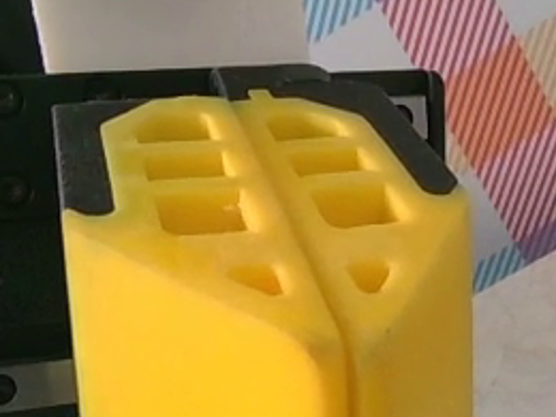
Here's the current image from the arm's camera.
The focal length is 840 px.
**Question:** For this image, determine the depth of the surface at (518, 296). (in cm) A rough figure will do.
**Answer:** 69cm.

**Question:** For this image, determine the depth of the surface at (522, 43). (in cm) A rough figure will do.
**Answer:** 72cm.

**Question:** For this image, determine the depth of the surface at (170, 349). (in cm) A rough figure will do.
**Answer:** 9cm.

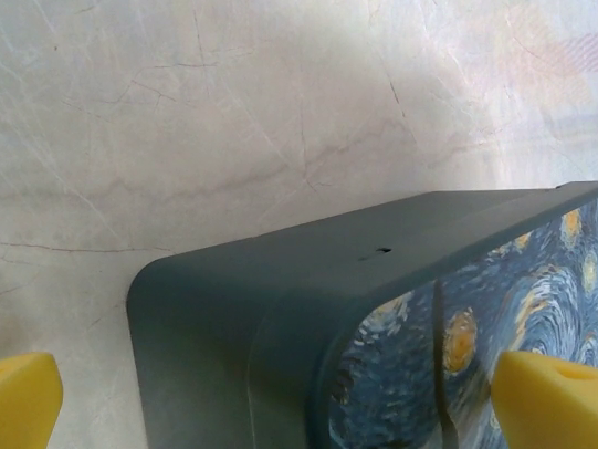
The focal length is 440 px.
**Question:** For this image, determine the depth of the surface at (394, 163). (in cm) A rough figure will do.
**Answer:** 20cm.

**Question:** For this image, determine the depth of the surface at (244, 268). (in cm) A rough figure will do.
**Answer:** 10cm.

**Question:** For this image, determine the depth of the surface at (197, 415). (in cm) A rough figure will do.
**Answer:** 9cm.

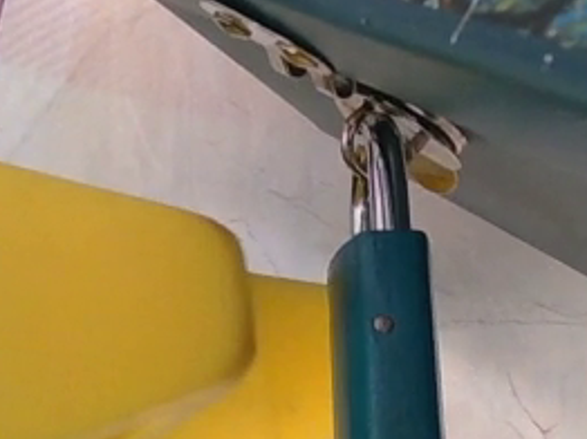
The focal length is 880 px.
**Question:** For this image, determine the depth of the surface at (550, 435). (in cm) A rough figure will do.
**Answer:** 18cm.

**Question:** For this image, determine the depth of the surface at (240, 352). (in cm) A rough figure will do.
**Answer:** 8cm.

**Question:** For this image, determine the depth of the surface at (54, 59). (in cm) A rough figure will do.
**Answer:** 49cm.

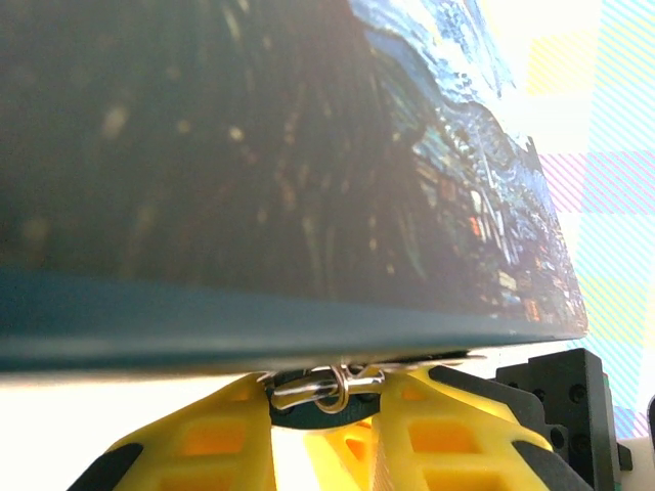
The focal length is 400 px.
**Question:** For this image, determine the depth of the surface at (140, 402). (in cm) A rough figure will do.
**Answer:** 14cm.

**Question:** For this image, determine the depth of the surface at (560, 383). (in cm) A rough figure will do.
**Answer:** 14cm.

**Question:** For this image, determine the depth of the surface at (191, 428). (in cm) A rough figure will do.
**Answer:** 7cm.

